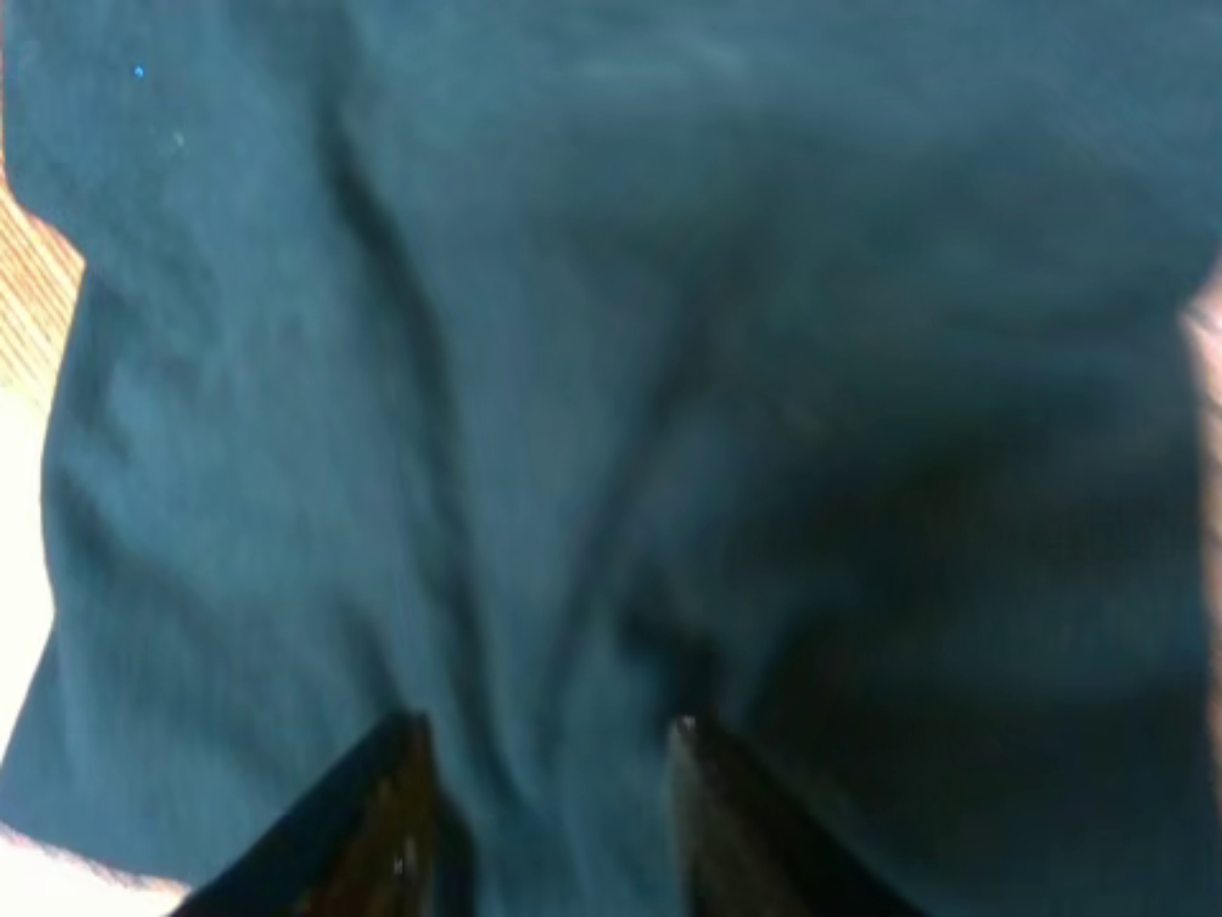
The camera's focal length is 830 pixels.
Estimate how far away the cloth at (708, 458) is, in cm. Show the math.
Physical size ~ 21.3 cm
Opposite edges: (44, 458), (1200, 458)
Apparent size = 1200 - 44 = 1156 px
Depth = focal length * physical size / apparent size = 830 * 21.3 / 1156 = 15.3 cm
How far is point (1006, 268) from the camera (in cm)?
12.5
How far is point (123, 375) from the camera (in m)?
0.161
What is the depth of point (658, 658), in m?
0.143
